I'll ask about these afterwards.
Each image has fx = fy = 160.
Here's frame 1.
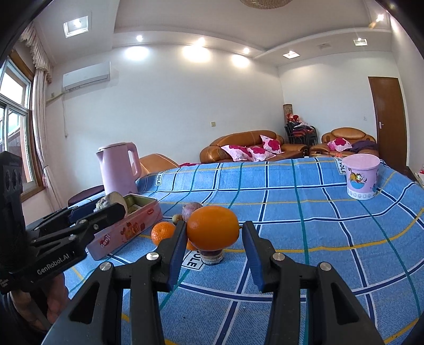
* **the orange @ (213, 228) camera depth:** 10.7 centimetres.
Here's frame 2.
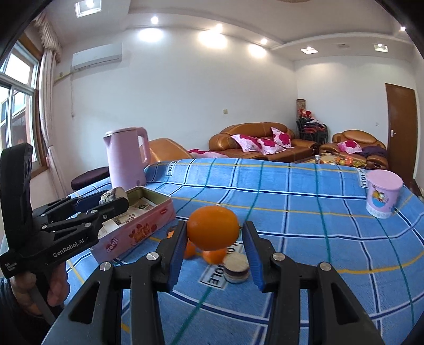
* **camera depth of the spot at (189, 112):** 241.5 centimetres.
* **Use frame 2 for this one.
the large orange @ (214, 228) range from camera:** 10.6 centimetres.
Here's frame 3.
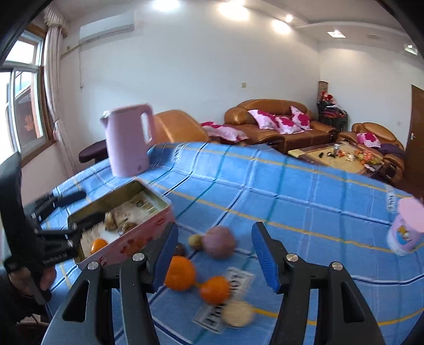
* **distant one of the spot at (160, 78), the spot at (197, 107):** The spot at (197, 107).
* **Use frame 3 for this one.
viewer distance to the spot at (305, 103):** 304.9 centimetres.
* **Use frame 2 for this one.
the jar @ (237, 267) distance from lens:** 17.4 centimetres.
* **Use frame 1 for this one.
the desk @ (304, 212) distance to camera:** 27.6 centimetres.
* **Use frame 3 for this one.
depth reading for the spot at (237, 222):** 29.0 centimetres.
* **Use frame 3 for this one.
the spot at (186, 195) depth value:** 37.0 centimetres.
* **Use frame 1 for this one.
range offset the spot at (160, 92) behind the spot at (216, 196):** 181.0 centimetres.
